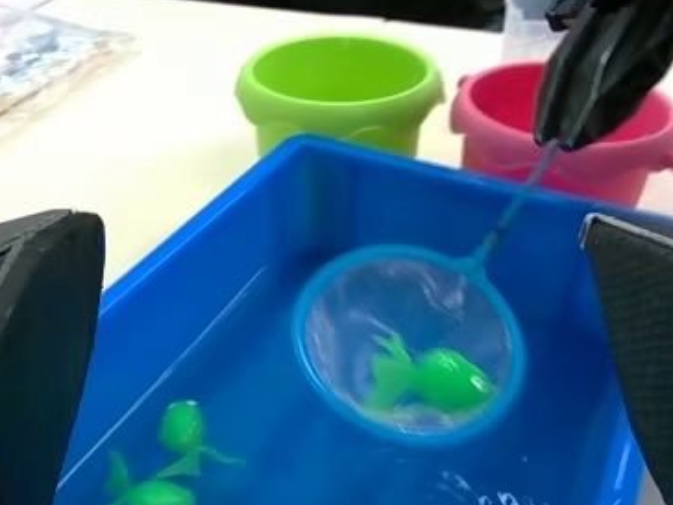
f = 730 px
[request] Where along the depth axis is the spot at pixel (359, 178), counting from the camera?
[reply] 323 mm
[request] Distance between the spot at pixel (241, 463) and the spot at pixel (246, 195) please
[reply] 118 mm
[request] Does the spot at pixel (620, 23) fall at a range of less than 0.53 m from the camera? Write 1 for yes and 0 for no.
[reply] 1
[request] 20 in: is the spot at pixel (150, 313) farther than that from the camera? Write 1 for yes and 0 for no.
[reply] 0
